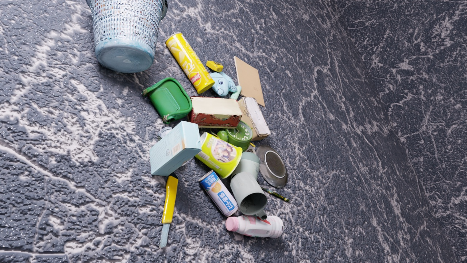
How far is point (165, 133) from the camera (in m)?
0.934
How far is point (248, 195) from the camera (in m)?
0.950
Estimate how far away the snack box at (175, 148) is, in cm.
85.4
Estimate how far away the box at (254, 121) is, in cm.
127.8
